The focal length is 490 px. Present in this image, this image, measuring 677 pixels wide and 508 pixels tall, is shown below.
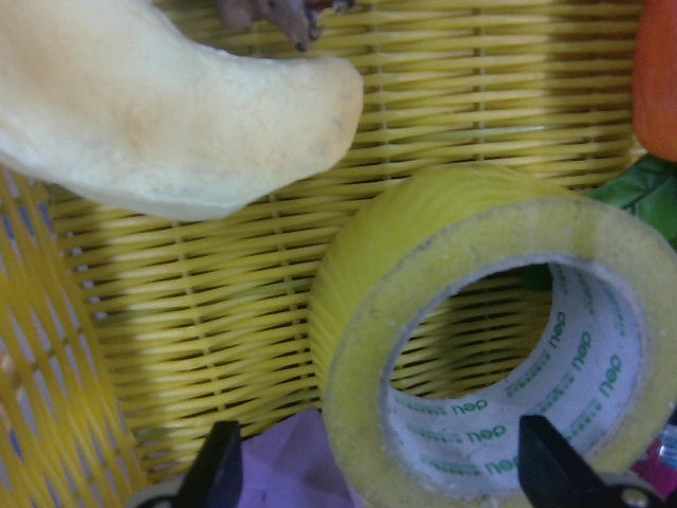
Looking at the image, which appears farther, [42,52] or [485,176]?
[485,176]

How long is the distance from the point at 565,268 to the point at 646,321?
0.034 m

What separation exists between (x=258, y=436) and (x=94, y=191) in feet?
0.365

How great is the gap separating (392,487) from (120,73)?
12.9cm

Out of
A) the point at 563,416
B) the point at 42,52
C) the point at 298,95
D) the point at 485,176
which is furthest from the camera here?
the point at 563,416

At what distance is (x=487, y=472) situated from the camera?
15.9 centimetres

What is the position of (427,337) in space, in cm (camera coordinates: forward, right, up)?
(18.9, 3.4, -3.1)

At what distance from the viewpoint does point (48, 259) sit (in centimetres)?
14.4

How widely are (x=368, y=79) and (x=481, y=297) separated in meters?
0.091

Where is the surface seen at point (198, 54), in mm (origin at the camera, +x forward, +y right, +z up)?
(112, -32, 46)

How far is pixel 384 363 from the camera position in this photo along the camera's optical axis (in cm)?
12.8

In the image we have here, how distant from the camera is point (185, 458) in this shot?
0.181 m

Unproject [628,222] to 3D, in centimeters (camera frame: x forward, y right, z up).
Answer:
(12.5, 7.4, 0.8)

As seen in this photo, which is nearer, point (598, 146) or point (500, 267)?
point (500, 267)

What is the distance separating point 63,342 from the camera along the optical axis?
0.148 metres

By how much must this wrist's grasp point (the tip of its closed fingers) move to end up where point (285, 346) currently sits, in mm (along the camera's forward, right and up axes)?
(16, -32, 25)

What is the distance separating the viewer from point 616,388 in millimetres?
153

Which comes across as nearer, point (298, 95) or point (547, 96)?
point (298, 95)

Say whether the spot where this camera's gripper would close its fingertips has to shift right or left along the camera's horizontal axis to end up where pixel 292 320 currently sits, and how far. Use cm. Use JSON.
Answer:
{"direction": "left", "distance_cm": 2.9}

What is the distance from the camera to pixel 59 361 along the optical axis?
0.480 feet

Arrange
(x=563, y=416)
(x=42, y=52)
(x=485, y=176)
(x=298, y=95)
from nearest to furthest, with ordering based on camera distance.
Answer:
1. (x=42, y=52)
2. (x=298, y=95)
3. (x=485, y=176)
4. (x=563, y=416)

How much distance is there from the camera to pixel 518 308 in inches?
7.58

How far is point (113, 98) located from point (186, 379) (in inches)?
4.02

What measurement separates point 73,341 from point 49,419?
2.3 cm

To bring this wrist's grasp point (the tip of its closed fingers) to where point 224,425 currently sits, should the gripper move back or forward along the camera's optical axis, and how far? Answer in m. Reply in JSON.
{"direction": "back", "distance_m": 0.018}

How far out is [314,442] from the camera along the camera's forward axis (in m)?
0.170

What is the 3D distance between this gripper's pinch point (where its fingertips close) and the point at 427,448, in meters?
0.018
